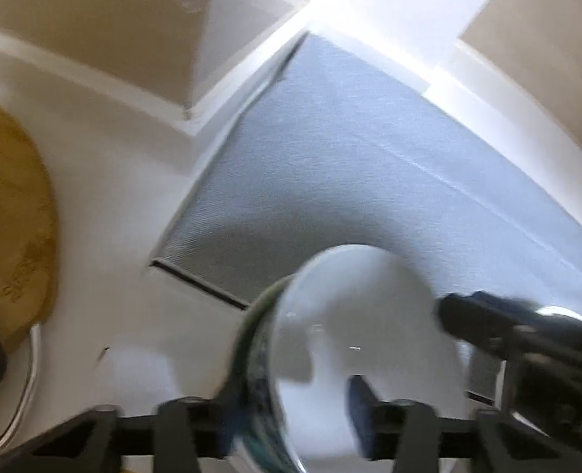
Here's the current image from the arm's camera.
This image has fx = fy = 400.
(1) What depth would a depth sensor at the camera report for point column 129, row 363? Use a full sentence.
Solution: Point column 129, row 363 appears at a camera distance of 220 millimeters.
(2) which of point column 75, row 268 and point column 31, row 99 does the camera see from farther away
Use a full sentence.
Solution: Out of point column 75, row 268 and point column 31, row 99, the one further from the camera is point column 31, row 99.
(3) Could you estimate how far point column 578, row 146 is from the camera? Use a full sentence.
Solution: As far as I can tell, point column 578, row 146 is 460 millimeters from the camera.
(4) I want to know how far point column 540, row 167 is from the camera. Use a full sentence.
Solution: The depth at point column 540, row 167 is 450 millimeters.
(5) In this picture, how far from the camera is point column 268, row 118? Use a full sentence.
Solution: Along the camera's viewing axis, point column 268, row 118 is 319 millimeters out.
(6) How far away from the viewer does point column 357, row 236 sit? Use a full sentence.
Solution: Relative to the camera, point column 357, row 236 sits at a depth of 301 millimeters.
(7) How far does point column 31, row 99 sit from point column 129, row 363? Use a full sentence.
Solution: The straight-line distance between point column 129, row 363 and point column 31, row 99 is 248 millimeters.
